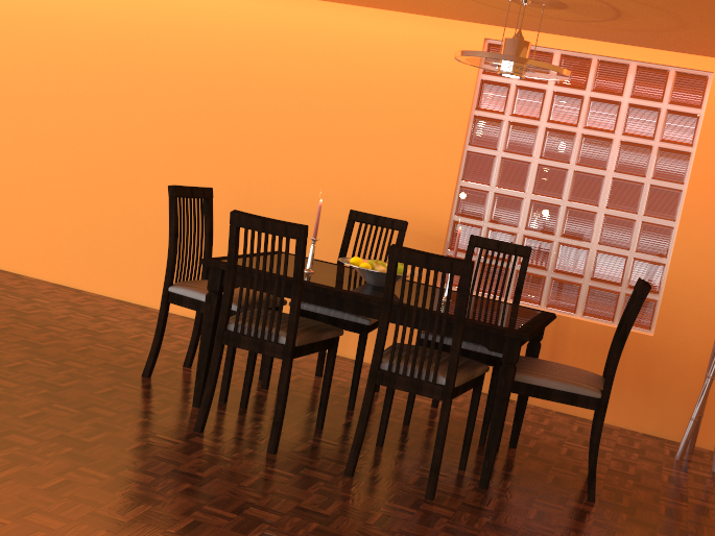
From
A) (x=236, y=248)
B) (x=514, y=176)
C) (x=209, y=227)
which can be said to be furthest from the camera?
(x=514, y=176)

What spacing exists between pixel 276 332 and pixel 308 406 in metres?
0.74

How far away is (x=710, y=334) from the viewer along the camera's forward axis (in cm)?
423

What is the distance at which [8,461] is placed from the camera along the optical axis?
2.75 metres

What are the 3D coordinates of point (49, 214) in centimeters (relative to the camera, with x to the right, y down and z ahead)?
(-176, -31, 541)

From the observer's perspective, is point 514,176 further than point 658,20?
Yes

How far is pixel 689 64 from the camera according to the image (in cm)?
420

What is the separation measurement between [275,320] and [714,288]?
2129 mm

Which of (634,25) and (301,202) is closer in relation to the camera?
(634,25)

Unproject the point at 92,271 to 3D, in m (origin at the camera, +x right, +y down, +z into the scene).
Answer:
(-1.50, 0.02, 5.34)

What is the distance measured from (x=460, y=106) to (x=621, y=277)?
115 cm

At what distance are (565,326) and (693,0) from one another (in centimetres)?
198

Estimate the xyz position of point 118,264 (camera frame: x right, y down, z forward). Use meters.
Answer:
(-1.34, -0.02, 5.28)

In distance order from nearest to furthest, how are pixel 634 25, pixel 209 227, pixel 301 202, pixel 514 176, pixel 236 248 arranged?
pixel 236 248 → pixel 634 25 → pixel 209 227 → pixel 514 176 → pixel 301 202

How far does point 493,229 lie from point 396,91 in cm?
85

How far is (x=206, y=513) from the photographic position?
8.59ft

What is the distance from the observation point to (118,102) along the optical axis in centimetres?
521

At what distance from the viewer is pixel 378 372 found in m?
3.08

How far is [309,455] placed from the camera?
128 inches

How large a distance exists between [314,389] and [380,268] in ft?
2.75

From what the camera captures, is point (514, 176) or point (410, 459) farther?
point (514, 176)

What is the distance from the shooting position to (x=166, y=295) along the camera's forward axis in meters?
3.81

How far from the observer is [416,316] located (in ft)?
10.7
